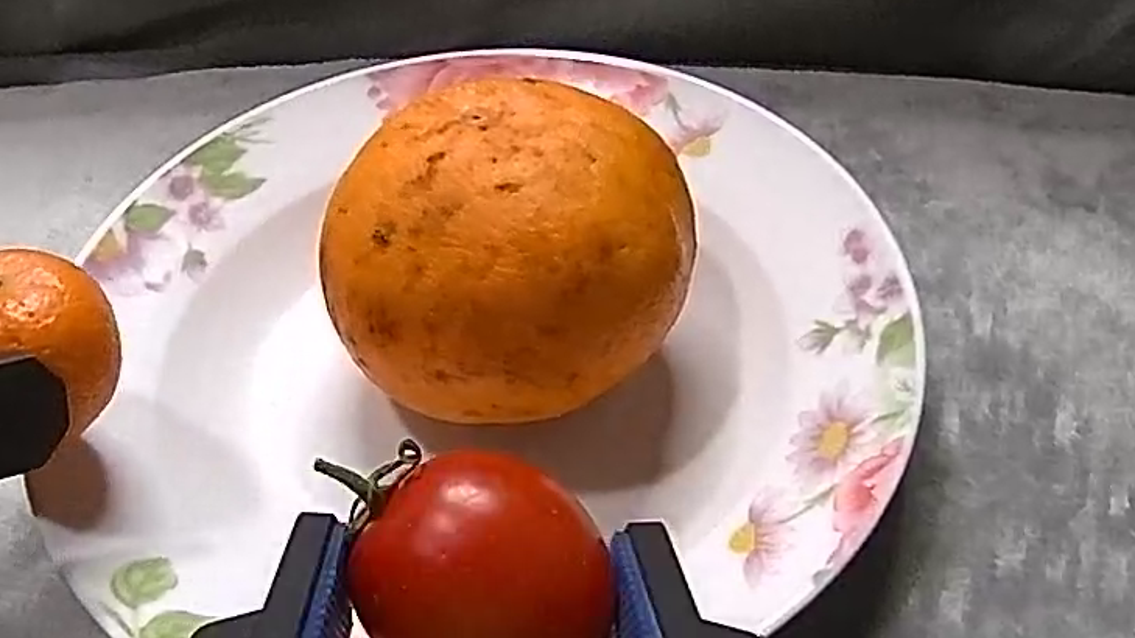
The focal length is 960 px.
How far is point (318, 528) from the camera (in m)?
0.114
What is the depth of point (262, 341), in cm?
21.6
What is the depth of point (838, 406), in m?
0.164
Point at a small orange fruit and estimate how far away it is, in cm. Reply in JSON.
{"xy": [14, 301], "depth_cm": 14.4}
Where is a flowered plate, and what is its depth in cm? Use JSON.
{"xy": [768, 427], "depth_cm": 17.2}
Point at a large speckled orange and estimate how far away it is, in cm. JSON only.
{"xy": [508, 238], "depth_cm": 15.5}
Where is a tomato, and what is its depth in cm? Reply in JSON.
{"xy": [481, 582], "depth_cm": 10.4}
